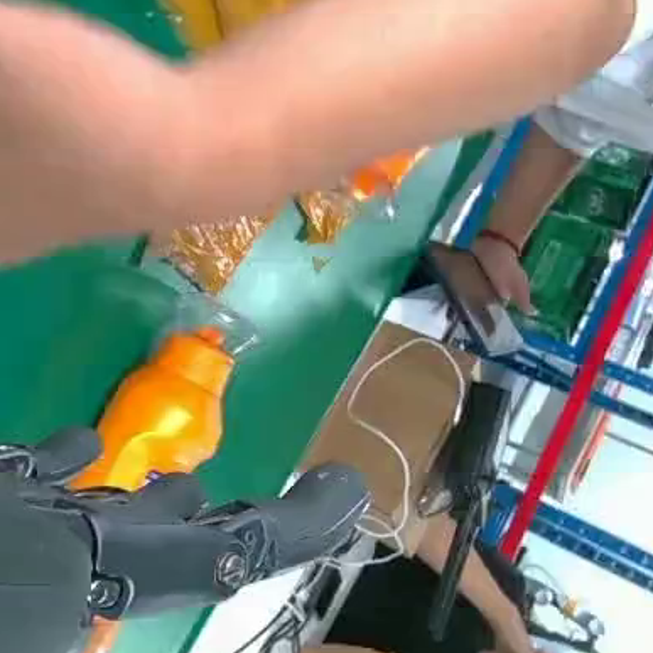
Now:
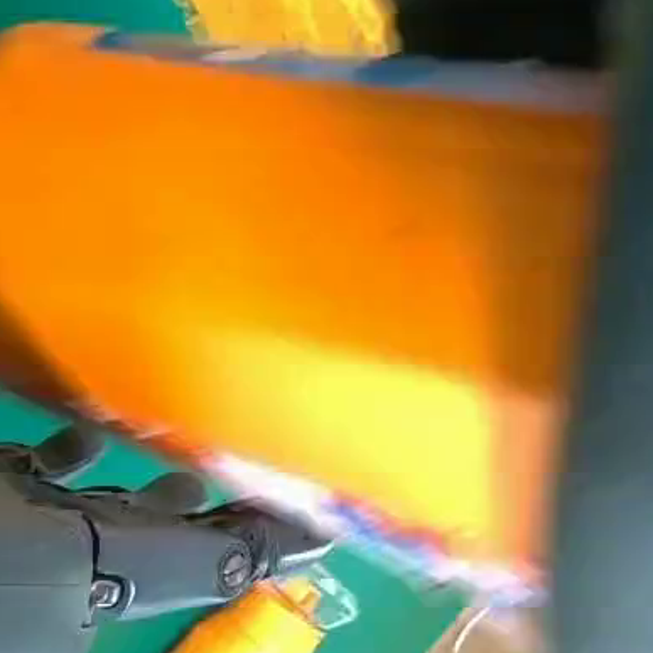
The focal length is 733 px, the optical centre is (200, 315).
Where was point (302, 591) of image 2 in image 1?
[209, 329]
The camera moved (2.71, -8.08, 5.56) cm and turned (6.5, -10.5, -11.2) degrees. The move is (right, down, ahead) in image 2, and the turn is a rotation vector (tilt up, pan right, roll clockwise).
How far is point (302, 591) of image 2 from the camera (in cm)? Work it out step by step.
Match in image 1: (209, 329)
Lens distortion: small
With the camera's turn undone = (209, 329) rotated by (-6.5, 10.5, 11.2) degrees = (334, 428)
Parallax in y = 428 - 591 = -163 px
Pixels from centre = 428 - 315 = 113 px
Depth = (focal length * move down - pixels from centre * move ahead) / parallax = (733 * (-8.08) - 113 * 5.56) / (-163) = (-5922.64 - 628.28) / (-163) = -6550.92 / (-163) = 40.2 cm
